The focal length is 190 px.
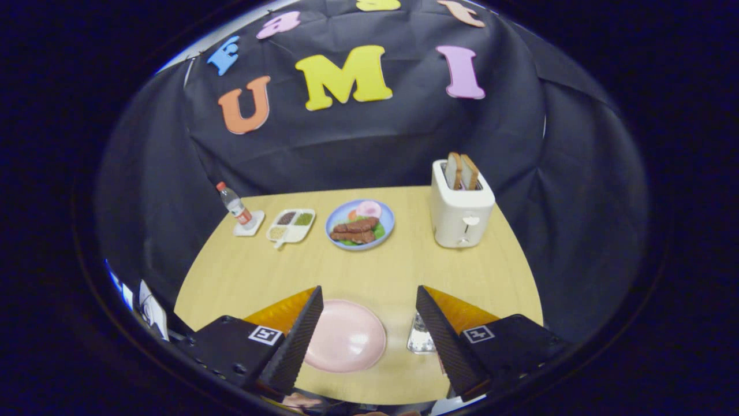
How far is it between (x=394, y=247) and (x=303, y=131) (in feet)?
2.000

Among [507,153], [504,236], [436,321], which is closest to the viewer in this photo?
[436,321]

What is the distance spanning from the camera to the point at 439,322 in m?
0.088

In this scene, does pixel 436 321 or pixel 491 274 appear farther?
pixel 491 274

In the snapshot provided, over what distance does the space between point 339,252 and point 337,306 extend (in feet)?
0.568

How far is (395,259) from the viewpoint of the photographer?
1.431 ft

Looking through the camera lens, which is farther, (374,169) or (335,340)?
(374,169)

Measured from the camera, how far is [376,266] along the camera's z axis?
0.426 m

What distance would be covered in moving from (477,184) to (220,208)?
1.316 m

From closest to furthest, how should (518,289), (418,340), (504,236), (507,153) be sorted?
(418,340) → (518,289) → (504,236) → (507,153)

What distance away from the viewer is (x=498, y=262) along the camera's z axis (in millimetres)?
379

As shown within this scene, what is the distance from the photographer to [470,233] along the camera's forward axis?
380 millimetres

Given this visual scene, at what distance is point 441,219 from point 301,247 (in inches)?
15.00

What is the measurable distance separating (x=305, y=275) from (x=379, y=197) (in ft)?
1.270

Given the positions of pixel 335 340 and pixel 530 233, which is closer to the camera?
pixel 335 340

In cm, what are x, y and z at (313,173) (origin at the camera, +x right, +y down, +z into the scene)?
(-27.1, -19.8, 78.3)

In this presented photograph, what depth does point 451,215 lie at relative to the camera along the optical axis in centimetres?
36.5

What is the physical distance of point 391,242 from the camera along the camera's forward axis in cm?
48.2

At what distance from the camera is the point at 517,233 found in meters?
0.850

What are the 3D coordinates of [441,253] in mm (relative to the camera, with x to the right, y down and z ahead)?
(167, 120, 432)

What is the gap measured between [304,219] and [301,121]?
450mm

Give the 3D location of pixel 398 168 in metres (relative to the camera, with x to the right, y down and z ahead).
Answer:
(0.099, -0.207, 0.752)

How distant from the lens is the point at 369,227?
492mm
